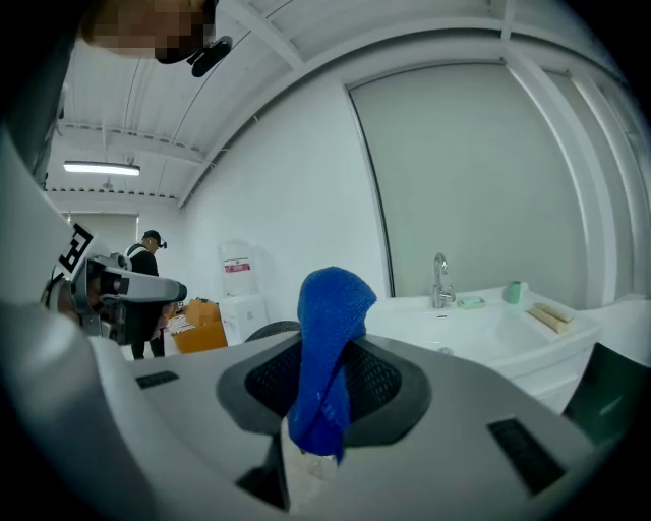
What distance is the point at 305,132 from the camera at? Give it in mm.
About 1026 mm
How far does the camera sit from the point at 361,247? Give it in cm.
About 85.8 cm
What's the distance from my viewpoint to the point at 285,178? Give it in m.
About 1.138 m
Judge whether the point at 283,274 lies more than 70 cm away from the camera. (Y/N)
Y
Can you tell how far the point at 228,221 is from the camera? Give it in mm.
About 1629 mm
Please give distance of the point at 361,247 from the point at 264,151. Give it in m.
About 1.336 m
